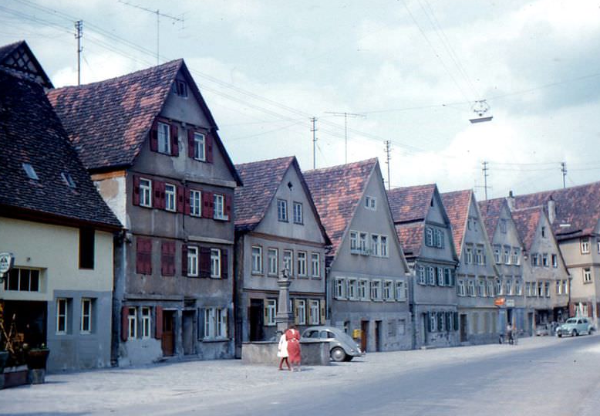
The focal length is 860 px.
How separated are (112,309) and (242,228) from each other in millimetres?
10336

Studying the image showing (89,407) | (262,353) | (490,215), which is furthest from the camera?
(490,215)

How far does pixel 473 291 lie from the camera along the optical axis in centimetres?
6940

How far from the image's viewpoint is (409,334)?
192ft

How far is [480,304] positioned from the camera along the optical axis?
7002 cm

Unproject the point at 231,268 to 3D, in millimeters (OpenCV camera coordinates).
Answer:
(-3280, 2891, 41312)

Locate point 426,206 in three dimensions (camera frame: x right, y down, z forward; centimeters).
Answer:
(894, -11, 6058)

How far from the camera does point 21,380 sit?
73.4ft

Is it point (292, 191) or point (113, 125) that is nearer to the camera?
point (113, 125)

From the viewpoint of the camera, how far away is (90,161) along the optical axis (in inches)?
1422

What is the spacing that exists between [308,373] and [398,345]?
28941 millimetres

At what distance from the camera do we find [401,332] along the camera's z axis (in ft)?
189

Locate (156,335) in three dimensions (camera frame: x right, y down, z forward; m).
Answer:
(-6.01, 5.32, 35.94)

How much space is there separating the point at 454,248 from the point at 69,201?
39.2m

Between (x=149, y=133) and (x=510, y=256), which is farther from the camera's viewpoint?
(x=510, y=256)

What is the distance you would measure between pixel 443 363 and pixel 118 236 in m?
13.9

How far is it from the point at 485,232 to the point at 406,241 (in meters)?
12.4

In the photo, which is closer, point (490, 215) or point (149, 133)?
point (149, 133)

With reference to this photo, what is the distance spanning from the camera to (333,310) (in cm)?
5051

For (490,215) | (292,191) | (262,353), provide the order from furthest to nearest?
(490,215)
(292,191)
(262,353)

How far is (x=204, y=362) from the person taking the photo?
36.8 metres

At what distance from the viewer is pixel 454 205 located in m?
68.7

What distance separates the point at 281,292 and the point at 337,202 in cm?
1948
